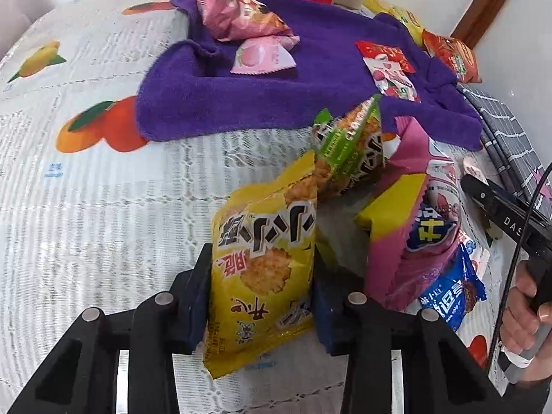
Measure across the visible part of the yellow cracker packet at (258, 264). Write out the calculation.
Physical size ≈ 3.8 cm
Edge pixels: (213, 263), (313, 266)
Size in pixels = √((313 - 213)² + (266 - 263)²) = 100 px
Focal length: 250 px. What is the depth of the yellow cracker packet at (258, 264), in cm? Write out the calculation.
Distance from the camera = focal length · physical size / size in pixels = 250 · 3.8 / 100 = 9.5 cm
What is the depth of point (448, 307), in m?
0.115
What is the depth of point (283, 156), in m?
0.169
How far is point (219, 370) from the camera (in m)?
0.087
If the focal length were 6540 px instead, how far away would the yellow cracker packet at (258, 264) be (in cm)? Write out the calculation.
Distance from the camera = focal length · physical size / size in pixels = 6540 · 3.8 / 100 = 248.5 cm
